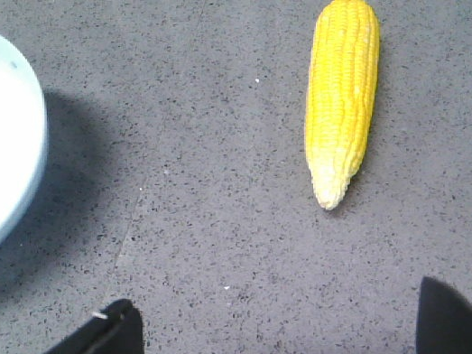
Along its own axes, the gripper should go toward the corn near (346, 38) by 4.7 centimetres right and 7.1 centimetres up.
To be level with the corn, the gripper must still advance 25.0 centimetres.
